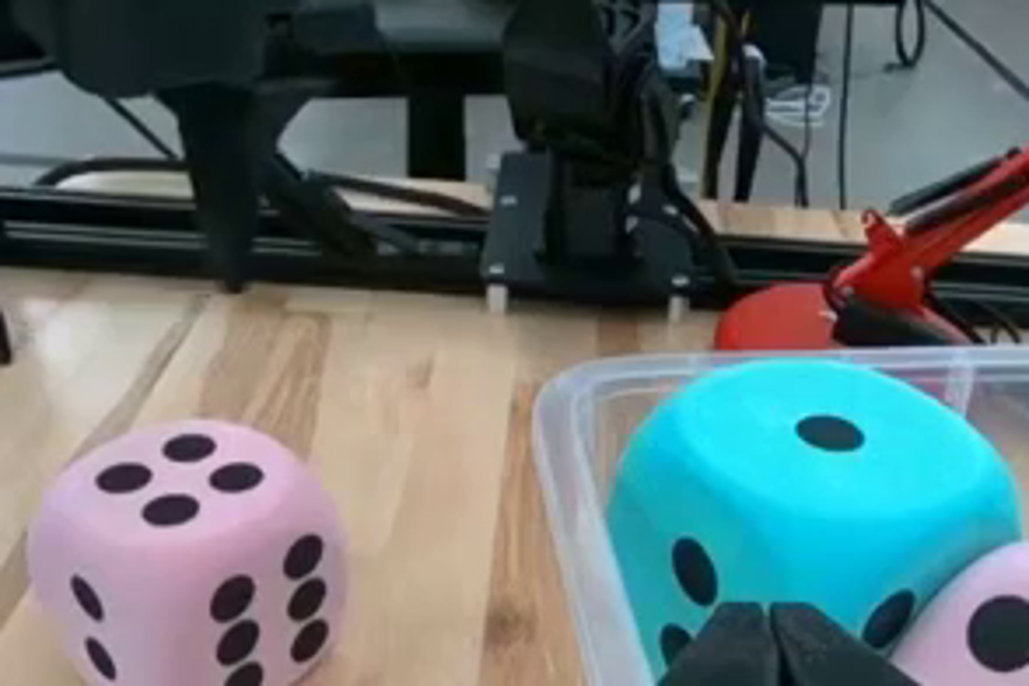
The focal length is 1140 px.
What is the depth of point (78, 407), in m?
0.55
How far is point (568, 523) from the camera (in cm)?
27.2
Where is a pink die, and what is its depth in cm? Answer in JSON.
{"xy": [187, 551], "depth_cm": 35.2}
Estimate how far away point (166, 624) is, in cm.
35.7
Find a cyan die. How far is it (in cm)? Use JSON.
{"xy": [817, 495], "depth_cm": 26.0}
